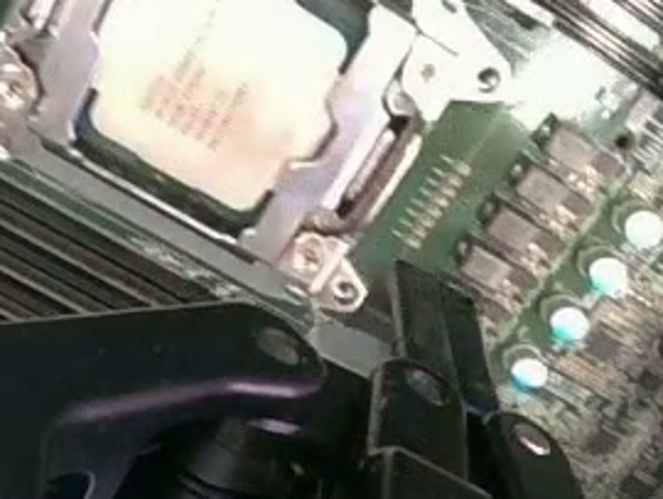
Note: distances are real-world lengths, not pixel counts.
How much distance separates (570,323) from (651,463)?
0.170ft

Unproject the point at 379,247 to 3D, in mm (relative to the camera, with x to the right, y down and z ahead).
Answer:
(11, 0, 223)

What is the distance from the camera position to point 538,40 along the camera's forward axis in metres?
0.206

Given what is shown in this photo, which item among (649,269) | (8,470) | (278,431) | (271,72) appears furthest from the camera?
(649,269)

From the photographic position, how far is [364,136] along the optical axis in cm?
20.8

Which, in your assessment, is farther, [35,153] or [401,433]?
[35,153]

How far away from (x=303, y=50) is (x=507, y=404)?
98 millimetres

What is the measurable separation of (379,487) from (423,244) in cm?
13.3

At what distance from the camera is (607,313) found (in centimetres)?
22.7

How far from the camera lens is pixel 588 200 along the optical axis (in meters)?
0.216

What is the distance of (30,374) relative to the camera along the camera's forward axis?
87 millimetres

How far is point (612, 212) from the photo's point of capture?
21.8cm

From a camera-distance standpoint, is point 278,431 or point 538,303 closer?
point 278,431

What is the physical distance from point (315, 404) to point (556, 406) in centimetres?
13.6

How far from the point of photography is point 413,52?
20.3 centimetres

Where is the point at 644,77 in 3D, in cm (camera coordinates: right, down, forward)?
(6.5, -3.5, 20.5)

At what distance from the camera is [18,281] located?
0.744ft

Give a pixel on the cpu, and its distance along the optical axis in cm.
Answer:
[212, 67], 20.1 cm
